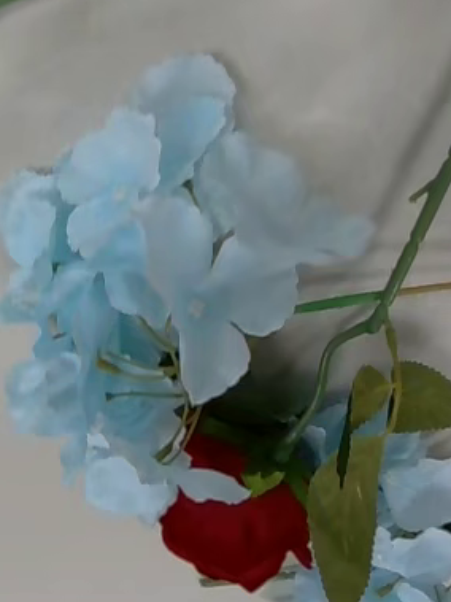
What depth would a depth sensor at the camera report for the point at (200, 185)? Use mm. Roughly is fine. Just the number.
216

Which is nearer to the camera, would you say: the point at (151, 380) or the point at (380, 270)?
point at (151, 380)

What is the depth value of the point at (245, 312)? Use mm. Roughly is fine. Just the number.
202

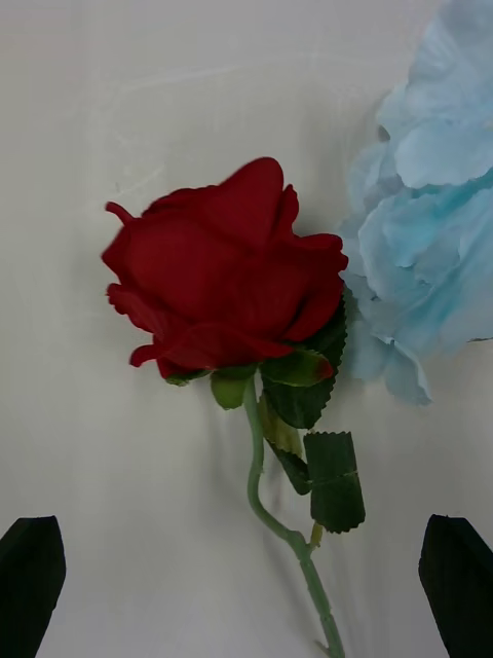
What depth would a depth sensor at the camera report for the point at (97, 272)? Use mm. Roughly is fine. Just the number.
179

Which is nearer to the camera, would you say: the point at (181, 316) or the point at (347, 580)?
point at (181, 316)

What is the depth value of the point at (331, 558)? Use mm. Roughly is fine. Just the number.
188

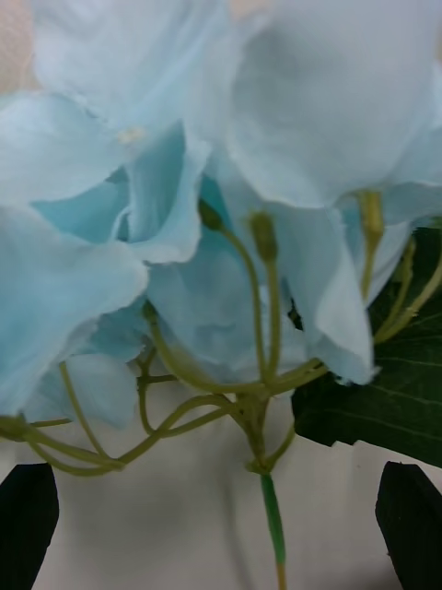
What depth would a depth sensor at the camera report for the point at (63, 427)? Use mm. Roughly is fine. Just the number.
117

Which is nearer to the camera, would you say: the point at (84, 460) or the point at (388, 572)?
point at (84, 460)

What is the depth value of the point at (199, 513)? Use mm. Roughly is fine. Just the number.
129

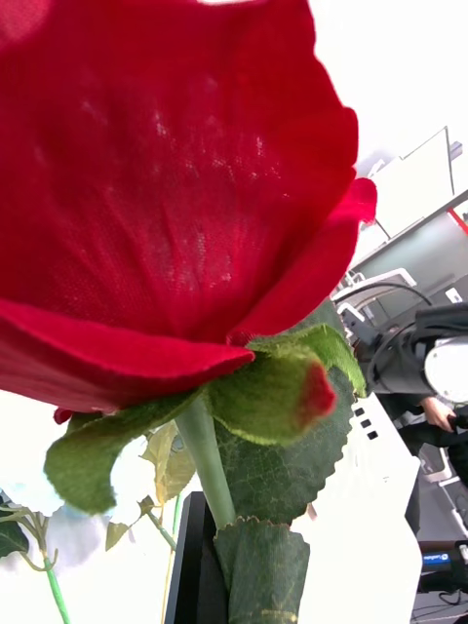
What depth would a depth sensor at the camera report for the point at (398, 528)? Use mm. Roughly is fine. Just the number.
773

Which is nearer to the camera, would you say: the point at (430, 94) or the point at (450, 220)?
point at (430, 94)

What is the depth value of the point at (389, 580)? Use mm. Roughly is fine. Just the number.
633

